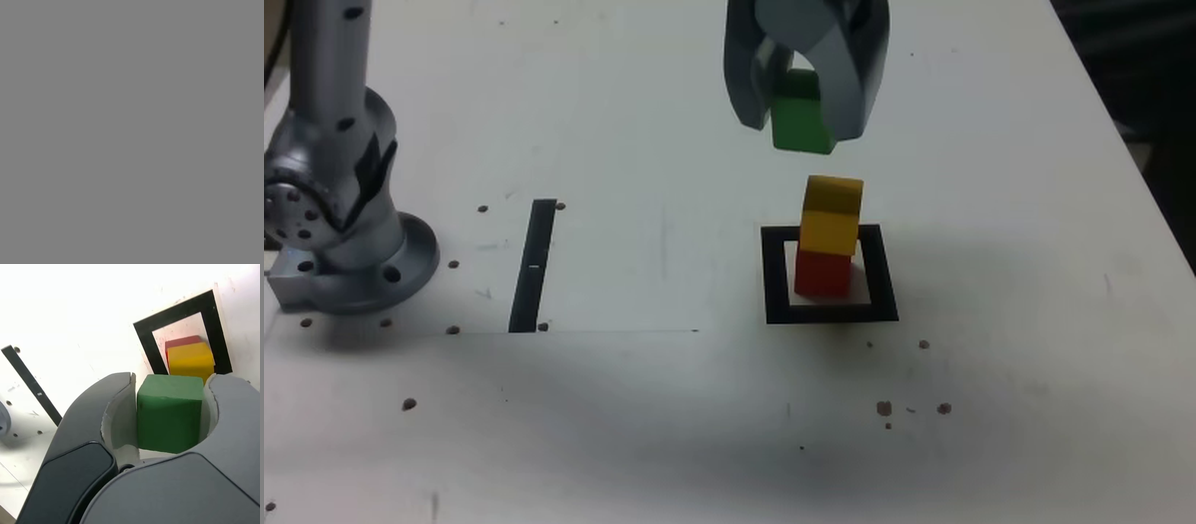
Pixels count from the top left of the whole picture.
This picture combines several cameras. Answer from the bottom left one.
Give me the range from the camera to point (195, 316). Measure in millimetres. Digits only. 248
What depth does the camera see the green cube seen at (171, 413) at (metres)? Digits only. 0.116
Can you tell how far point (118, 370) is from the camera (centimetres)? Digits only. 29.5
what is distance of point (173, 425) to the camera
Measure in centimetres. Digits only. 11.8
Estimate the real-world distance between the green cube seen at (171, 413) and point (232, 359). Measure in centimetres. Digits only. 19.1
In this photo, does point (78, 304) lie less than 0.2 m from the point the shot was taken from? no
